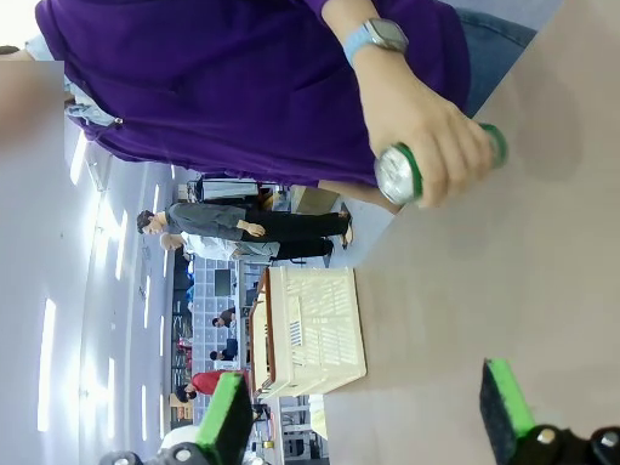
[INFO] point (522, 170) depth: 459mm.
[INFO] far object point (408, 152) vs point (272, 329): Point (272, 329).
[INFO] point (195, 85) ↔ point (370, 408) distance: 716mm.
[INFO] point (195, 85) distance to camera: 557mm.
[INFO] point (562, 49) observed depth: 372mm.
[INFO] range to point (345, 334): 866mm.
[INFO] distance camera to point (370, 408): 887mm.
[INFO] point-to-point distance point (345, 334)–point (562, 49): 657mm.
